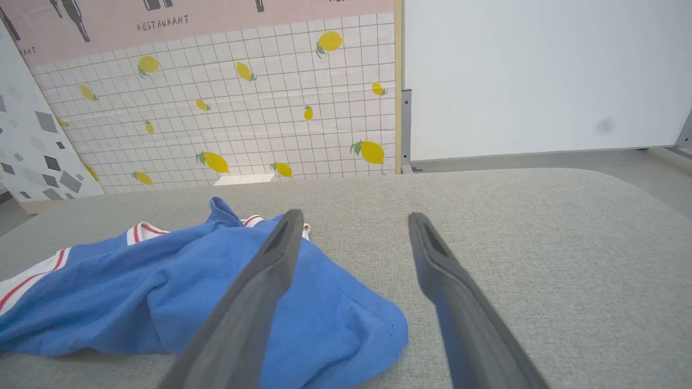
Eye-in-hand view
Operator: Estimate depth: point (114,62). I need it in m. Roughly is fine. Answer in a sentence.
Robot: Point (114,62) sits 0.77m from the camera.
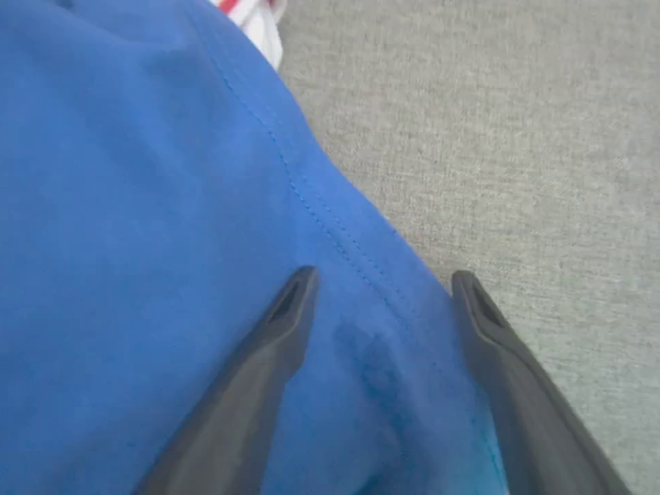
Operator: Estimate depth: the hem at (344,254). I need it in m. Roughly is fine. Answer in a sentence.
Robot: The hem at (344,254) sits 0.11m from the camera.
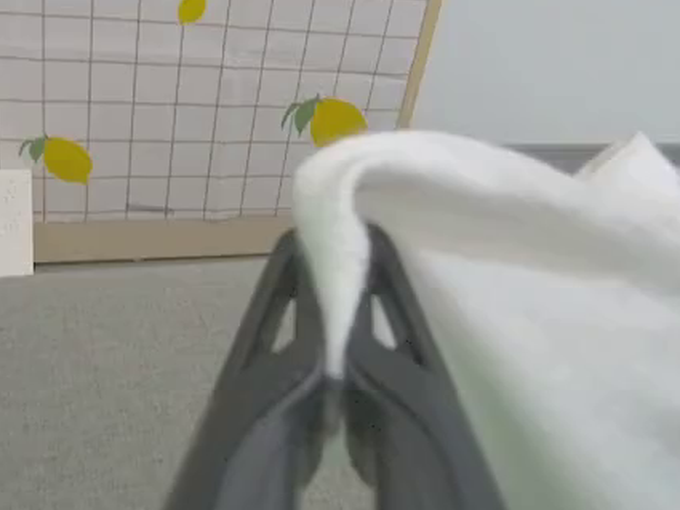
Operator: Estimate depth: point (69,175). I need it in m. Roughly is fine. Answer in a sentence.
Robot: Point (69,175) sits 0.85m from the camera.
